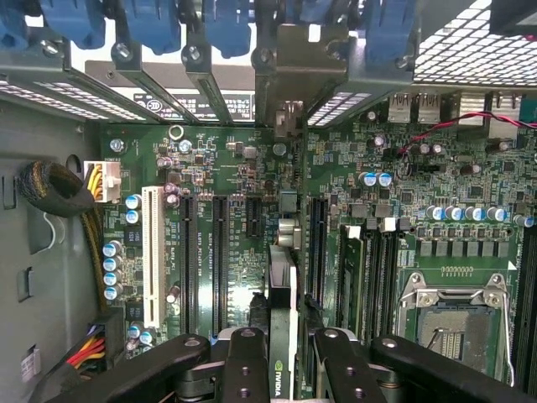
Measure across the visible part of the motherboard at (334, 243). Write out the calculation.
Physical span ≈ 27.4 cm
Edges: (104, 230), (522, 255)
Span in pixels = √((522 − 104)² + (255 − 230)²) = 419 px
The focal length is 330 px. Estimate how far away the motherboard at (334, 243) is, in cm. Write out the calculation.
Depth = focal length × physical span / span in pixels = 330 × 27.4 / 419 = 21.6 cm
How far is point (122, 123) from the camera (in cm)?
20.1
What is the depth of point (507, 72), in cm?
14.8
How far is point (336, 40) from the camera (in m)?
0.094
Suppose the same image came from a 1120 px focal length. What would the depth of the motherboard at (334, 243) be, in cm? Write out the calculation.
Depth = focal length × physical span / span in pixels = 1120 × 27.4 / 419 = 73.2 cm
